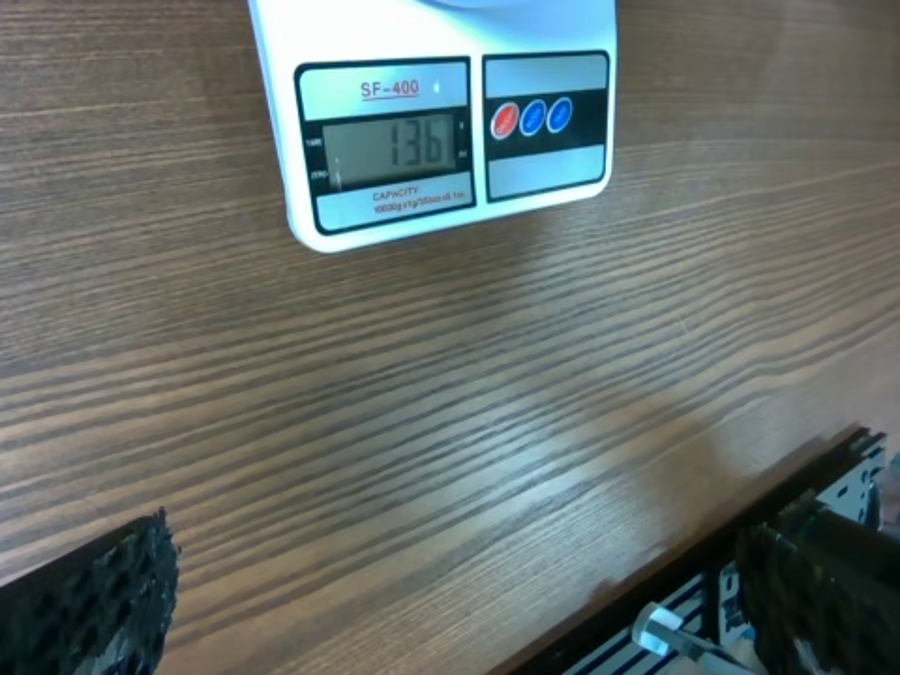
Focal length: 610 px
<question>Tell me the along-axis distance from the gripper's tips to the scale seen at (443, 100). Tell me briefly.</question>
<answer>The axial distance from the jaws to the scale seen at (443, 100) is 16.4 cm.</answer>
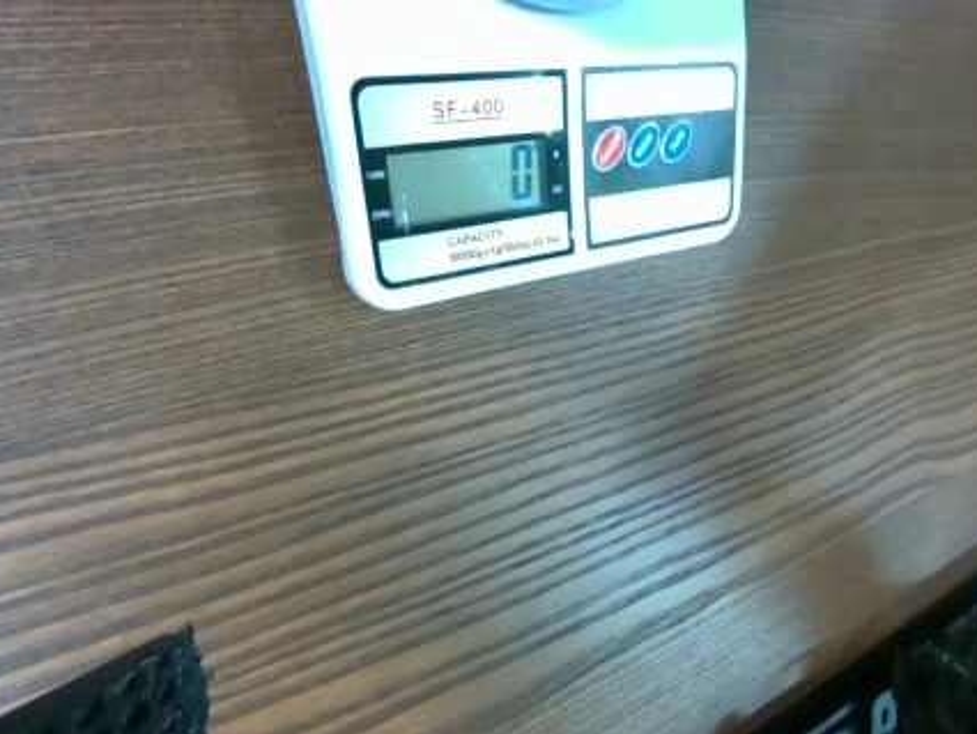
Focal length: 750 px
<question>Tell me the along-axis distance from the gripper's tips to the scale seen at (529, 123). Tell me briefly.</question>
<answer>The axial distance from the jaws to the scale seen at (529, 123) is 16.4 cm.</answer>
